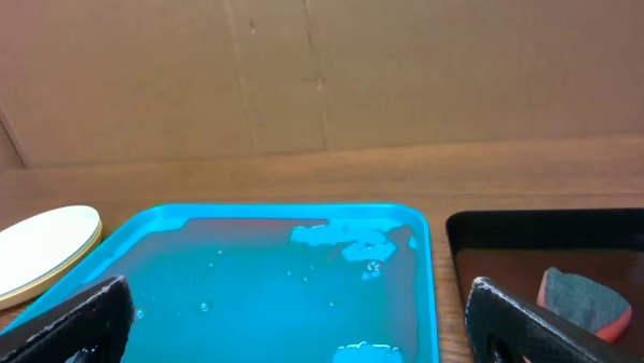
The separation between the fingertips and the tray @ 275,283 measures 27.8 centimetres.
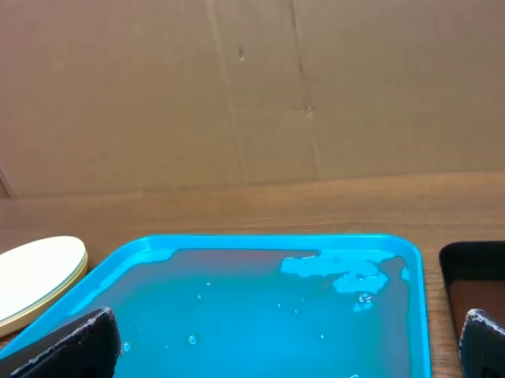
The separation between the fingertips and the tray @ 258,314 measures 28.2 centimetres.
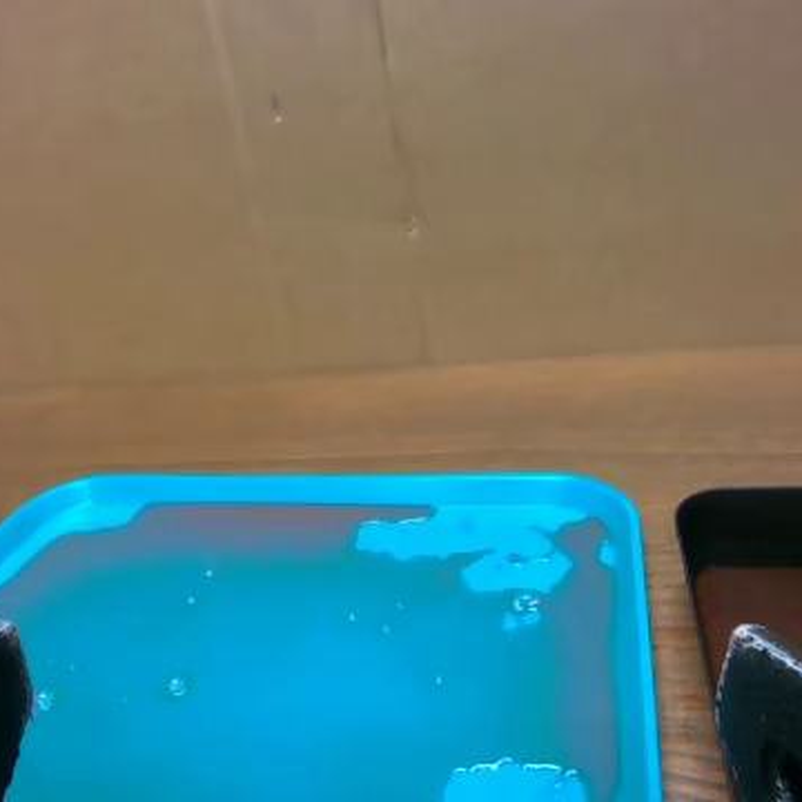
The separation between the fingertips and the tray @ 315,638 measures 28.0 centimetres.
